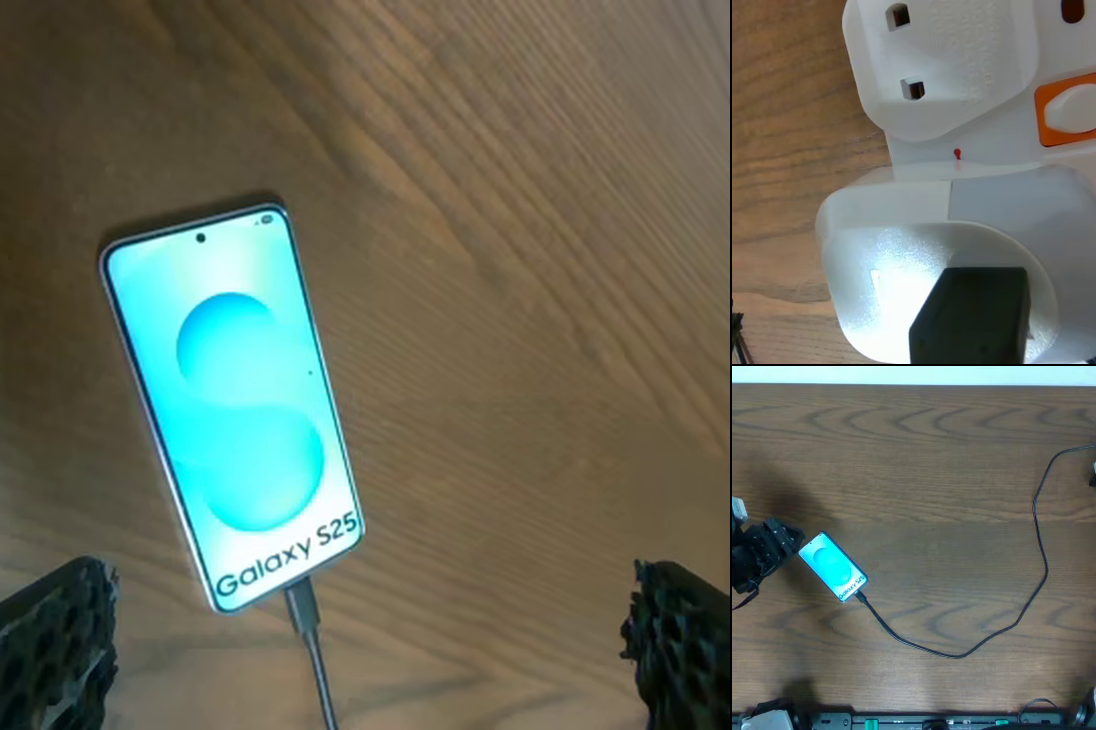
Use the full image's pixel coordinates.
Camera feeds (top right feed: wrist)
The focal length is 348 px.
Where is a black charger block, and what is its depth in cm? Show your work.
Pixel: (967, 327)
Endpoints: (911, 325), (1028, 325)
Apparent span = 1028 - 911 = 117 px
Actual span ≈ 1.9 cm
Depth = focal length · actual span / apparent span = 348 · 1.9 / 117 = 5.7 cm
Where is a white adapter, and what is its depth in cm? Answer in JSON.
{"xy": [963, 256], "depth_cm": 7.0}
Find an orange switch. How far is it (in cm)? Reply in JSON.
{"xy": [1082, 107], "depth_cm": 8.3}
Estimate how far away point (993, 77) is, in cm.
8.4
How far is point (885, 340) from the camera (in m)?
0.088
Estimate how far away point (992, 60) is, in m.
0.082
